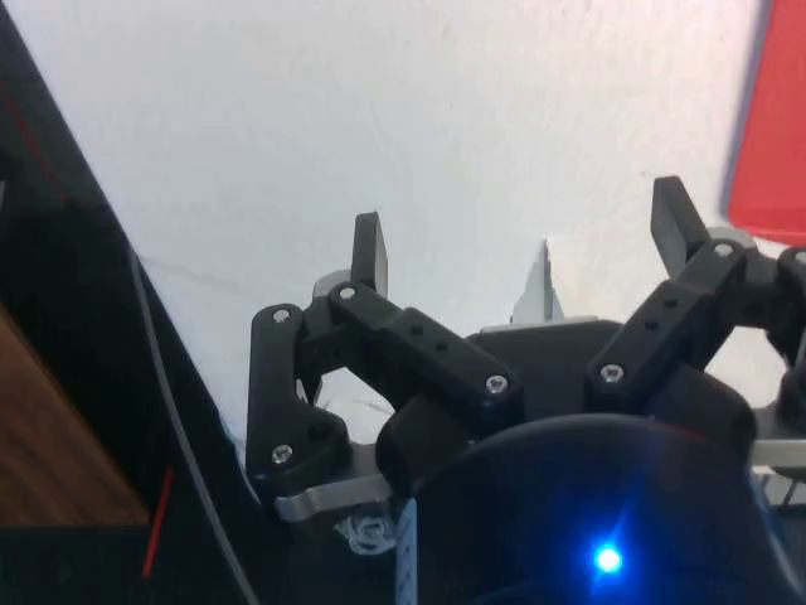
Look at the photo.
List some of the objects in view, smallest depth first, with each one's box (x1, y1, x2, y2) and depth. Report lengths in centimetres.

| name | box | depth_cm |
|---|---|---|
| red plastic tray | [729, 0, 806, 245] | 64.5 |
| brown wooden block | [0, 309, 149, 527] | 123.9 |

